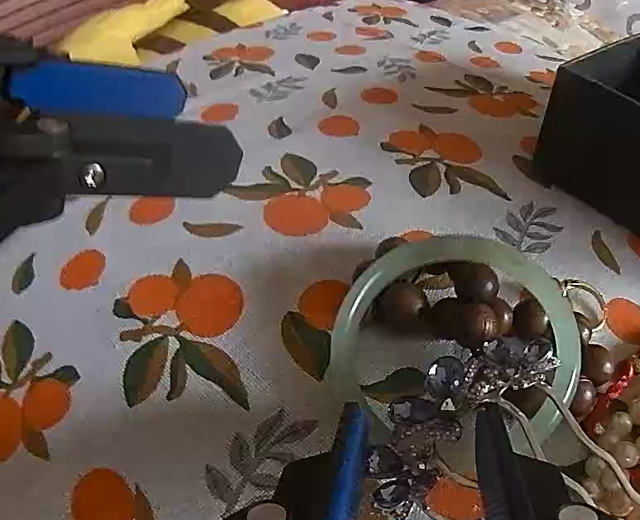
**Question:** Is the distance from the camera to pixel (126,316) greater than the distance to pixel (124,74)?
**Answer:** yes

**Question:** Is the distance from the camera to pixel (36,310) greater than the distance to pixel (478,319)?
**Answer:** yes

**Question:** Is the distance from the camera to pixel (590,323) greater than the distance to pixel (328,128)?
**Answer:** no

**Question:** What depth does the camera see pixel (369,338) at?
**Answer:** approximately 0.160 meters

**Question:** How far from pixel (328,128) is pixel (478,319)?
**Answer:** approximately 0.145 meters

